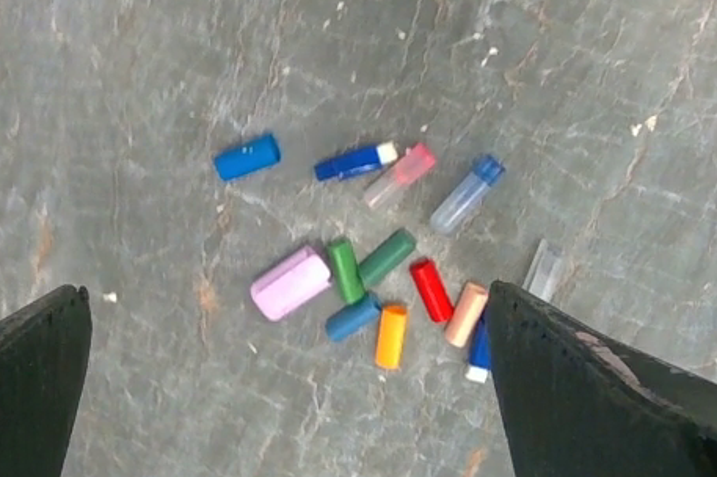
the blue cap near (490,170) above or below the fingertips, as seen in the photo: Above.
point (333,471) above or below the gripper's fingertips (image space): Below.
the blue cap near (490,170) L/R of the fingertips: Right.
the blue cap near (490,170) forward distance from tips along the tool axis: 13 centimeters.
